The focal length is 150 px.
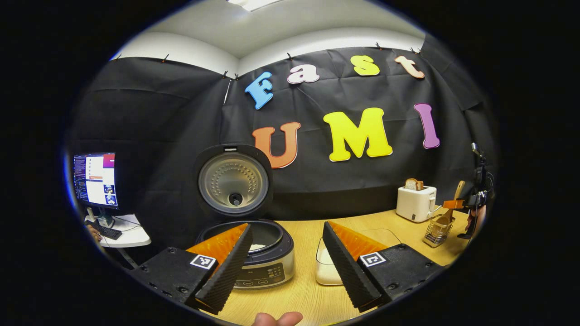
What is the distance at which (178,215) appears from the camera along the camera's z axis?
2.152 ft

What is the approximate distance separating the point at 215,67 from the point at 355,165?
1.88m

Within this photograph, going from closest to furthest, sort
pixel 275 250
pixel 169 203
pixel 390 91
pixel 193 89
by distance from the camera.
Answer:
1. pixel 275 250
2. pixel 390 91
3. pixel 169 203
4. pixel 193 89

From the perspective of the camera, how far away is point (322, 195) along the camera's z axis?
71.4cm

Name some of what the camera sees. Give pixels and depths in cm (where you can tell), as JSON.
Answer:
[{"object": "monitor", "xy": [94, 180]}, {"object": "wire chopstick holder", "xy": [436, 231]}, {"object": "wooden spoon", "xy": [458, 190]}, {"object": "wooden table", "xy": [299, 290]}, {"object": "white toaster", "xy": [416, 203]}, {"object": "rice cooker", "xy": [267, 256], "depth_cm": 20.3}]

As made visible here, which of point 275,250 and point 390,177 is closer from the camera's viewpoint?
point 275,250

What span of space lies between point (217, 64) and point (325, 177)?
1894mm

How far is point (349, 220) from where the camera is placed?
63.3cm

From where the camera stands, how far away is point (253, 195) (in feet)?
1.33

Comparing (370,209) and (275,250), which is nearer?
(275,250)

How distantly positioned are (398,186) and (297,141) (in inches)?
24.59

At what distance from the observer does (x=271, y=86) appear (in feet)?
2.90

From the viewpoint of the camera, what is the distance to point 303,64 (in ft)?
2.59

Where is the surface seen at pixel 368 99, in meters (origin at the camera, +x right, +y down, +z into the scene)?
(0.428, -0.401, 0.618)

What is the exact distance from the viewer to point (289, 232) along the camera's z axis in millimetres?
591

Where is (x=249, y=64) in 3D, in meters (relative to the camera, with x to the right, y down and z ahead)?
(-0.483, -1.396, 1.310)

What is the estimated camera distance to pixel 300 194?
2.457 ft

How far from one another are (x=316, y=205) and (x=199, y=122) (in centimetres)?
98.1
